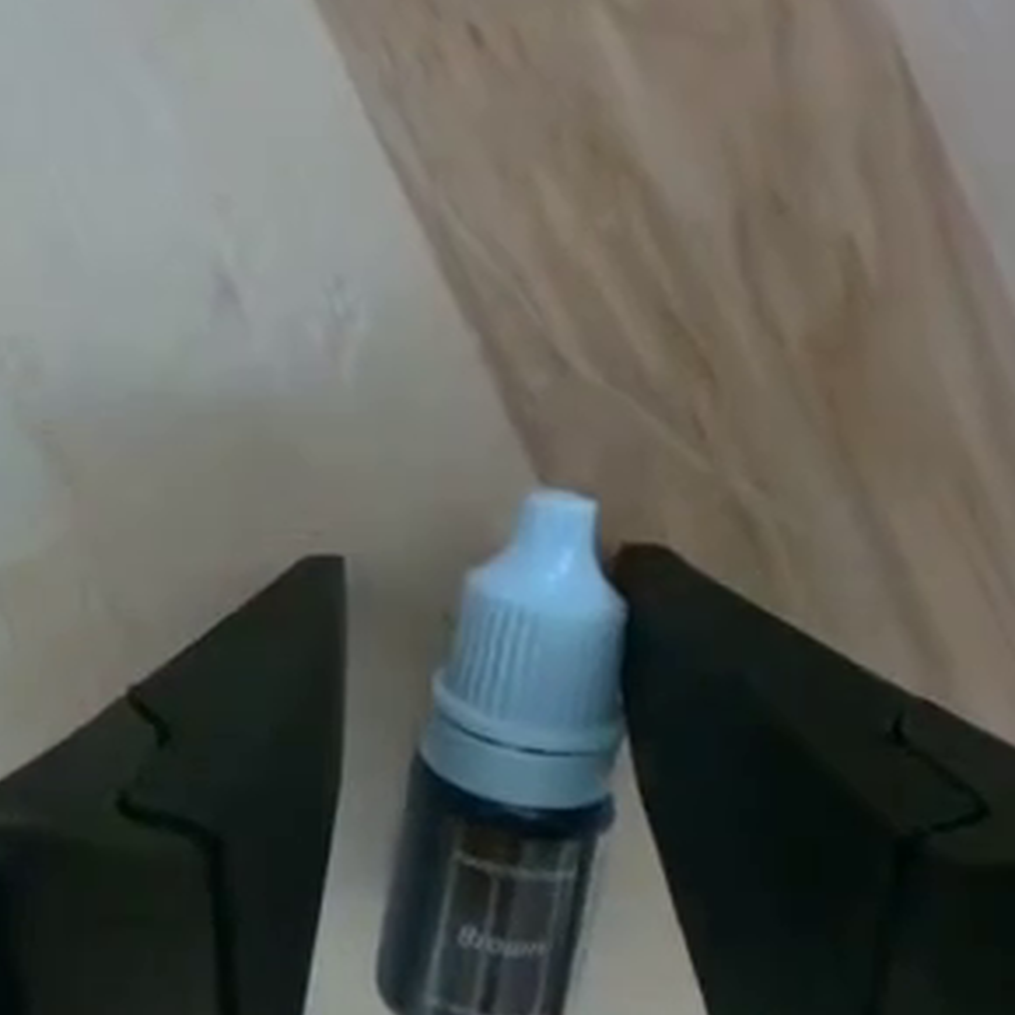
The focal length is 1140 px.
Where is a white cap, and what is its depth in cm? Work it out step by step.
Location: (523, 733)
Endpoints: (508, 803), (573, 495)
Apparent size = sqrt((573 - 508)^2 + (803 - 495)^2) = 315 px
Actual size: about 2.6 cm
Depth = focal length * actual size / apparent size = 1140 * 2.6 / 315 = 9.4 cm
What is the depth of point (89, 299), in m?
0.104
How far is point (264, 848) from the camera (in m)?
0.070
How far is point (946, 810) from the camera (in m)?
0.060
